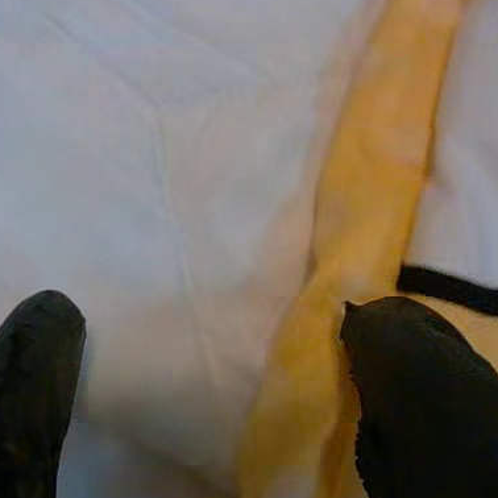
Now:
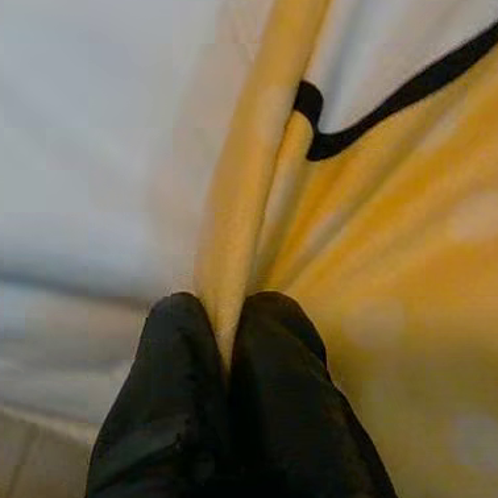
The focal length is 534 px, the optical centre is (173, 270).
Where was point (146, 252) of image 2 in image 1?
hidden
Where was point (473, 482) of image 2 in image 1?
out of view
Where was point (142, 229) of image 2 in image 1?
hidden
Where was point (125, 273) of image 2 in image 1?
out of view
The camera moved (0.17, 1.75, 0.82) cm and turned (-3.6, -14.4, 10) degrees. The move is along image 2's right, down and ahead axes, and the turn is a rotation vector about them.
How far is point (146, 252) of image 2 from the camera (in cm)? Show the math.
In image 1: hidden, so can't triangulate
Depth by eye ≈ 10.9 cm
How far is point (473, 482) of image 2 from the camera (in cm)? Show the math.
In image 1: out of view, so can't triangulate
Depth by eye ≈ 8.7 cm
